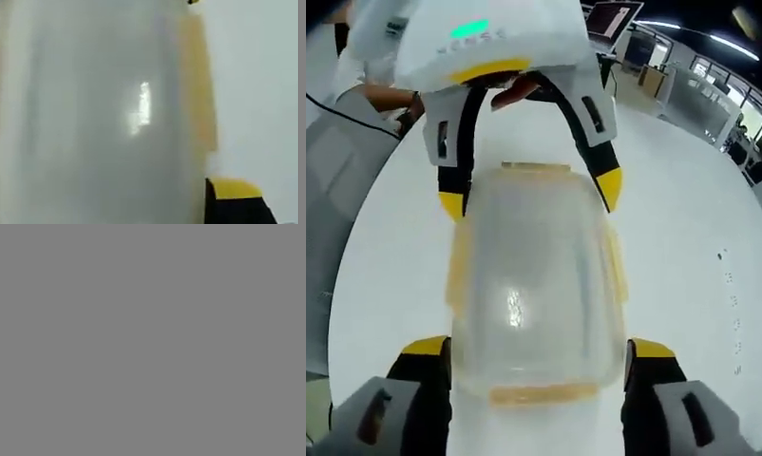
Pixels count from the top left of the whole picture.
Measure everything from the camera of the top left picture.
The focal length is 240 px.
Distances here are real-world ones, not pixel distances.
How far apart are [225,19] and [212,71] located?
49 mm

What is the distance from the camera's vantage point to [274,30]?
188 millimetres

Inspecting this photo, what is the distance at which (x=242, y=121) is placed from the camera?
17.6 centimetres

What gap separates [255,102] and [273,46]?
5.4 centimetres

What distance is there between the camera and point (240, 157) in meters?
0.172

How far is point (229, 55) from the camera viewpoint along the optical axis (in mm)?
183

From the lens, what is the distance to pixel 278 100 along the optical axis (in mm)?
179

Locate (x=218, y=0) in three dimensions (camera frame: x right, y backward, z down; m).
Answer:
(0.067, -0.190, -0.094)

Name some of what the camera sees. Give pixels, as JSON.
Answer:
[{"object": "clear plastic container", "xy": [88, 106]}]

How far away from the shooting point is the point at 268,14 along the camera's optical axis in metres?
0.190

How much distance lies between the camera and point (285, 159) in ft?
0.566

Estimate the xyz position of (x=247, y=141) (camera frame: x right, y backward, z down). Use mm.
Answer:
(78, -174, 24)

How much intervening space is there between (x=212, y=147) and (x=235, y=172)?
2.9 cm

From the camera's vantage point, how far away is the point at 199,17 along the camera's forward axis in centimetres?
18.6
